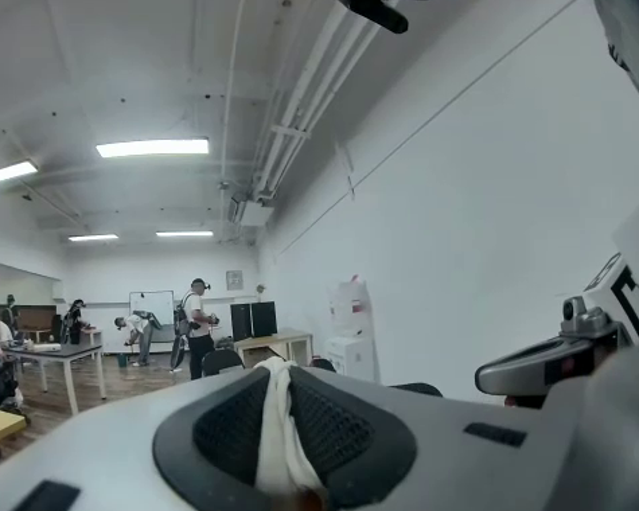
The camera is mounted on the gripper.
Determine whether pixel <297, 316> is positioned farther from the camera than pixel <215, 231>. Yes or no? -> No
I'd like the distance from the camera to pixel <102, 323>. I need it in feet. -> 10.2 ft
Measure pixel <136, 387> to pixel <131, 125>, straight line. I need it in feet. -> 12.8 ft
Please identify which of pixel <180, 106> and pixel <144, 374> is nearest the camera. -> Pixel <180, 106>
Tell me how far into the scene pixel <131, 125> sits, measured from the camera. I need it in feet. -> 5.8 ft
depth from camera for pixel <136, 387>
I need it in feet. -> 6.4 ft
